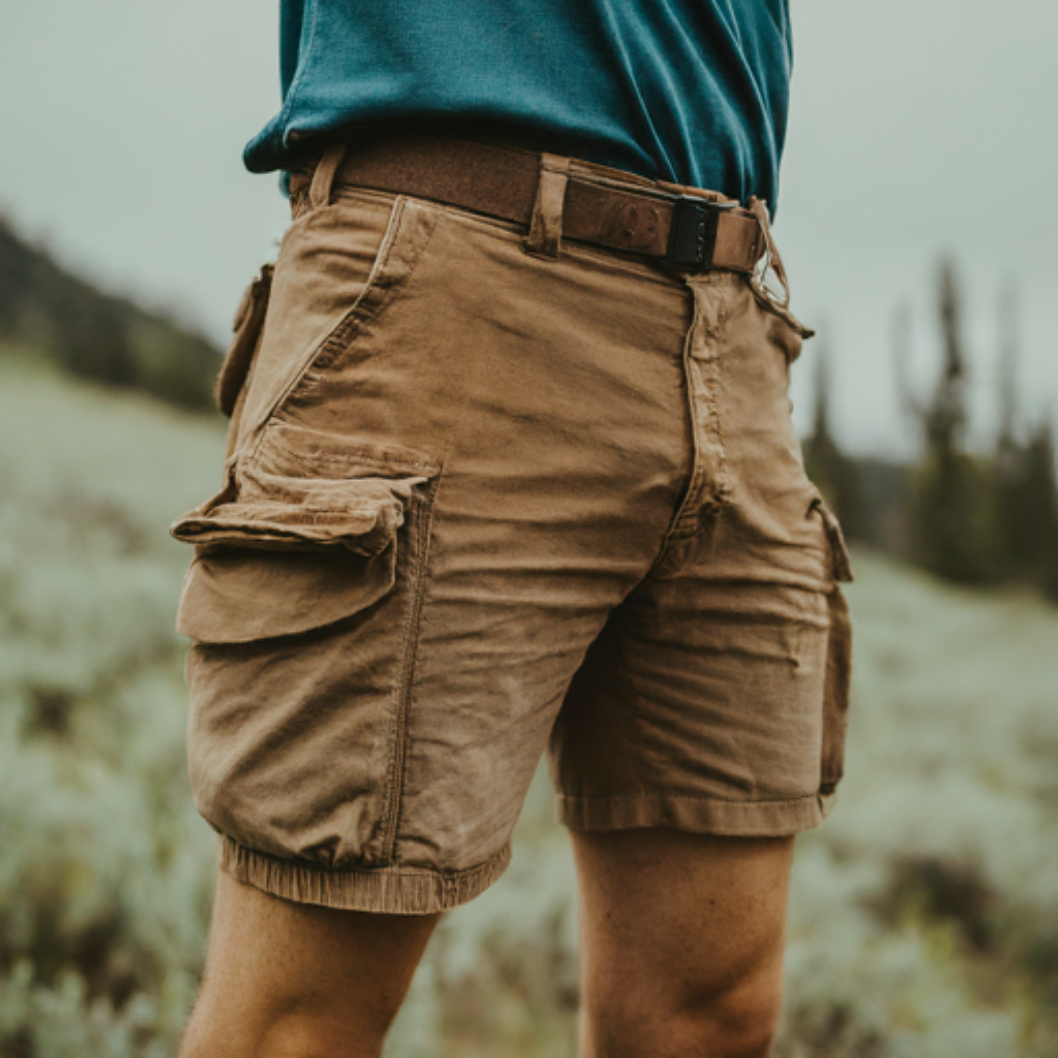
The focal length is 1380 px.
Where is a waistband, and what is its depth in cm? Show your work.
Location: (548, 197)
Edge pixels: (325, 151), (763, 242)
Size in the image = sqrt((763 - 325)^2 + (242 - 151)^2) = 447 px
Real size ≈ 31.5 cm
Depth = focal length * real size / size in the image = 1380 * 31.5 / 447 = 97.2 cm
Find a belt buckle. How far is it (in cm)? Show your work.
Location: (695, 232)
Edge pixels: (685, 269), (703, 199)
Size in the image = sqrt((703 - 685)^2 + (269 - 199)^2) = 72 px
Real size ≈ 5.3 cm
Depth = focal length * real size / size in the image = 1380 * 5.3 / 72 = 101.6 cm
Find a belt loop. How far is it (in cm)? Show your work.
Location: (548, 207)
Edge pixels: (542, 257), (556, 156)
Size in the image = sqrt((556 - 542)^2 + (257 - 156)^2) = 102 px
Real size ≈ 7.1 cm
Depth = focal length * real size / size in the image = 1380 * 7.1 / 102 = 96.1 cm
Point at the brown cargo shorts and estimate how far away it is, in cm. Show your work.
Location: (503, 556)
Edge pixels: (403, 910), (608, 172)
Size in the image = sqrt((608 - 403)^2 + (910 - 172)^2) = 766 px
Real size ≈ 53.4 cm
Depth = focal length * real size / size in the image = 1380 * 53.4 / 766 = 96.2 cm
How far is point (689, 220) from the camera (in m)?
1.002
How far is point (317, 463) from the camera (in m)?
0.931
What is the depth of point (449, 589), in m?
0.934
